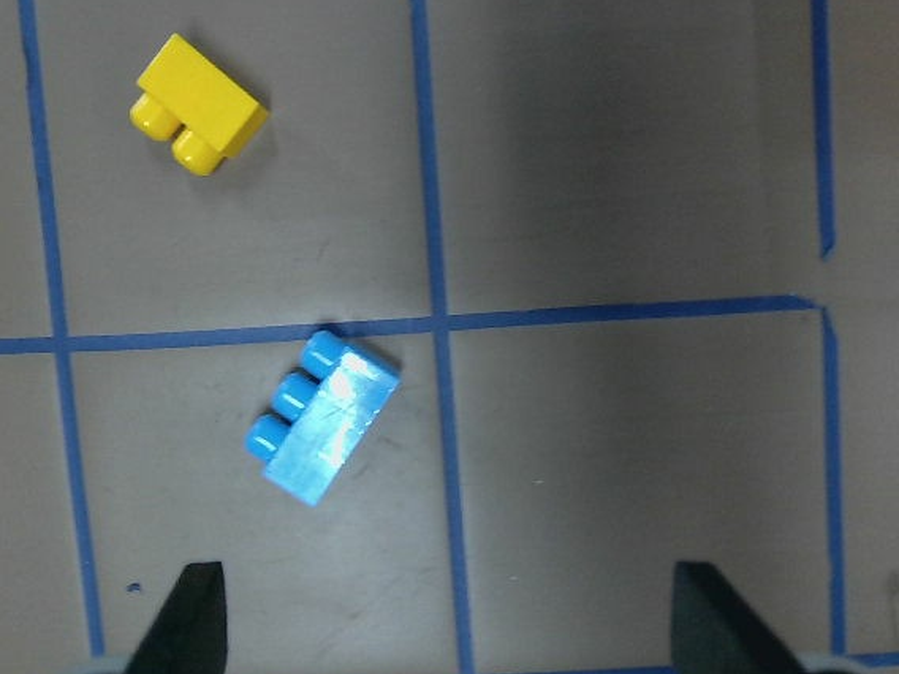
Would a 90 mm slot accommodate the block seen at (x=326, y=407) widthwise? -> Yes
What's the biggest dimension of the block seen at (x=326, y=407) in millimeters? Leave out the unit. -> 95
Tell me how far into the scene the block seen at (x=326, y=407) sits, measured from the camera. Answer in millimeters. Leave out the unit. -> 435
